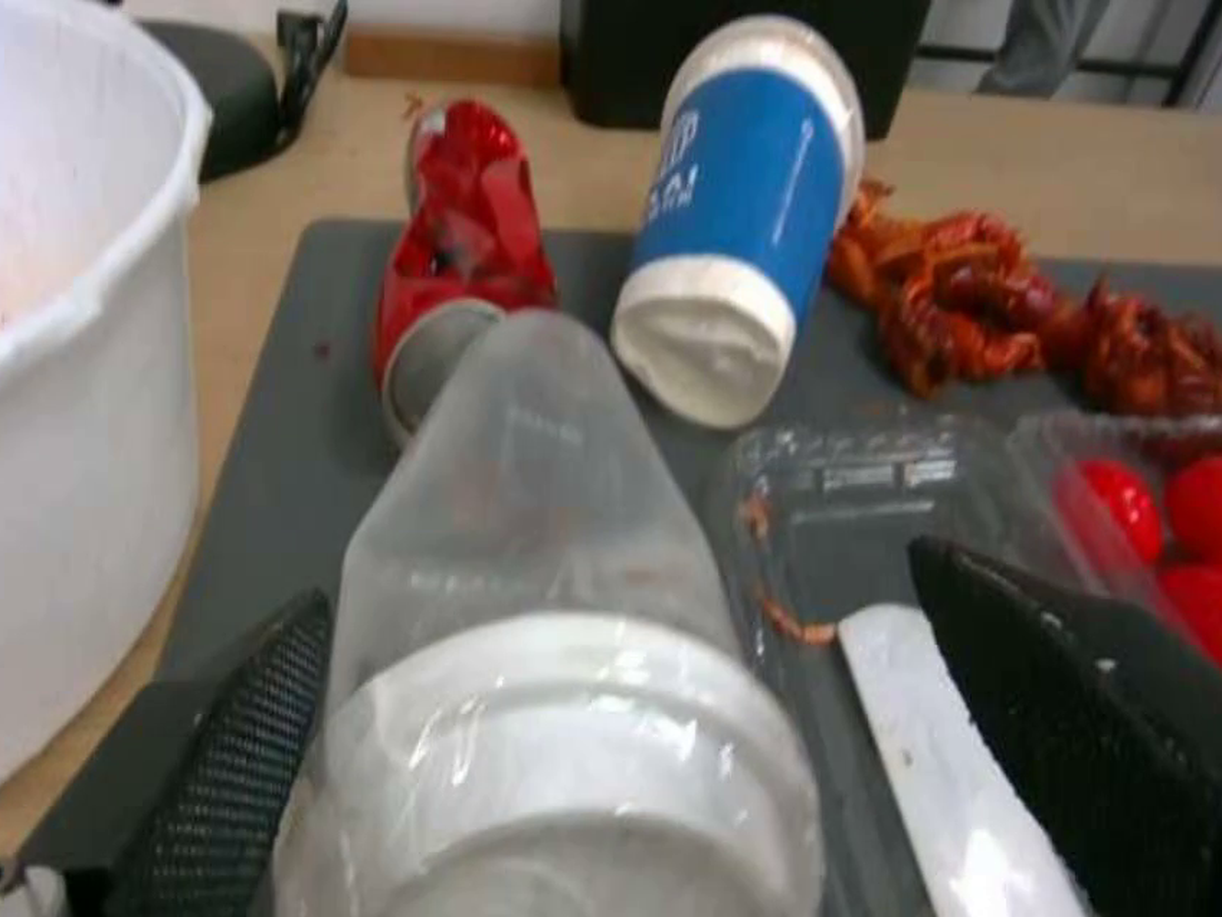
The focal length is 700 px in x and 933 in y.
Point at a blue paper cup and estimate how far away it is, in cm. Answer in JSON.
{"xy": [739, 215], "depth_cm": 25.5}
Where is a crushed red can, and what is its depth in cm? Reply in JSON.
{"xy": [465, 246], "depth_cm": 24.6}
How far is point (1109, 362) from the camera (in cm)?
29.9
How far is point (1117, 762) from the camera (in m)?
0.078
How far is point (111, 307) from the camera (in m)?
0.140
